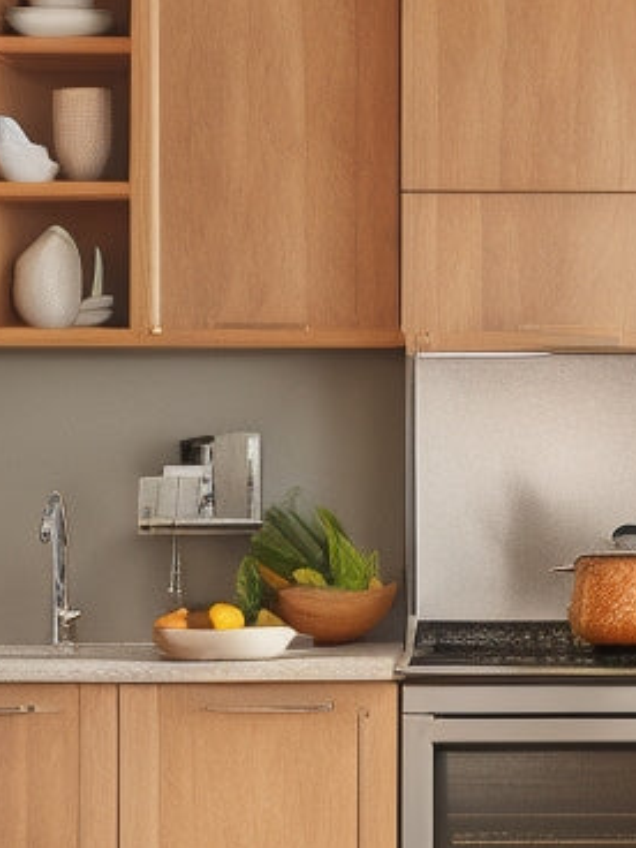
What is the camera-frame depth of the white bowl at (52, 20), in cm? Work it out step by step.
Edges: (8, 21), (110, 24)
Actual size across the view ≈ 21.3 cm
Size in the image = sqrt((110 - 8)^2 + (24 - 21)^2) = 102 px
Focal length ≈ 2030 px
Distance = focal length * actual size / size in the image = 2030 * 21.3 / 102 = 423.9 cm
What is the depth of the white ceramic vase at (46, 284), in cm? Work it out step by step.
Edges: (51, 225), (51, 329)
Actual size across the view ≈ 21.8 cm
Size in the image = 329 - 225 = 104 px
Distance = focal length * actual size / size in the image = 2030 * 21.8 / 104 = 425.5 cm
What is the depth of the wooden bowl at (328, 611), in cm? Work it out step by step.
Edges: (275, 608), (393, 604)
Actual size across the view ≈ 24.3 cm
Size in the image = sqrt((393 - 275)^2 + (608 - 604)^2) = 118 px
Distance = focal length * actual size / size in the image = 2030 * 24.3 / 118 = 418.0 cm
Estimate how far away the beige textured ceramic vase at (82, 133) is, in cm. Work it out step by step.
Edges: (82, 86), (82, 181)
Actual size across the view ≈ 20.0 cm
Size in the image = 181 - 86 = 95 px
Distance = focal length * actual size / size in the image = 2030 * 20.0 / 95 = 427.4 cm
